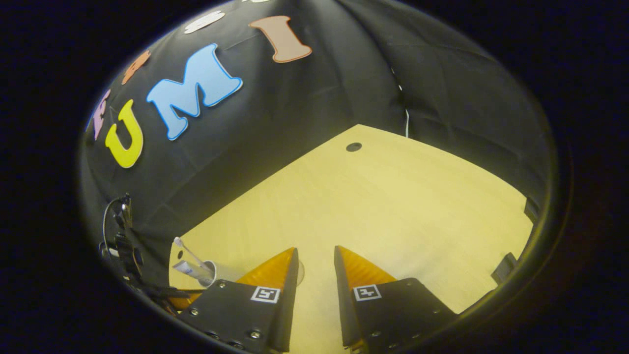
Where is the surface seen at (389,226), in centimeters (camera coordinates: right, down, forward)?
(14.5, 9.9, 26.8)

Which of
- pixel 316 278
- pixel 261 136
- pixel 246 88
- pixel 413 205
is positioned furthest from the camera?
pixel 261 136

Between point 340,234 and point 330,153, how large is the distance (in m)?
0.361

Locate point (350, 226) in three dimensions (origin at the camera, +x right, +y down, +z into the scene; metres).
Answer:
(0.074, 0.105, 0.307)

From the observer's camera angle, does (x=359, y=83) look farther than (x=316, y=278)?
Yes

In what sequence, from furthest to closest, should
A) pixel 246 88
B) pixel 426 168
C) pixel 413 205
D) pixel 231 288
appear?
pixel 246 88, pixel 426 168, pixel 413 205, pixel 231 288

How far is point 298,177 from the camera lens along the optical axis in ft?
1.755

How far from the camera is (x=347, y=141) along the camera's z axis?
0.597m

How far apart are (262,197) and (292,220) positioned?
0.193 metres

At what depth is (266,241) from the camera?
0.361m

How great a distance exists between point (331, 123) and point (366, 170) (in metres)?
0.321

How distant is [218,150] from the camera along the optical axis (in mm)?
482

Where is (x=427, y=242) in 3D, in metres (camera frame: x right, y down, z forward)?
(0.199, 0.121, 0.207)

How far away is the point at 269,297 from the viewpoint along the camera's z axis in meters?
0.060

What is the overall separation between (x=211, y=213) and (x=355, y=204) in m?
0.610

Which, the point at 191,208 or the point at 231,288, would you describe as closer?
the point at 231,288

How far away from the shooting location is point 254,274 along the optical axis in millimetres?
89

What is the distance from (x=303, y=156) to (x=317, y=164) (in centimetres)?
12.1

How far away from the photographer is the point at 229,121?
1.463 feet

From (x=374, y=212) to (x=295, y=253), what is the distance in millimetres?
226

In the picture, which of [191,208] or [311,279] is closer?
[311,279]

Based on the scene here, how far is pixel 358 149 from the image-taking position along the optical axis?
0.519 meters

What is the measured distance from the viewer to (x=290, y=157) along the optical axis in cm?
62.2
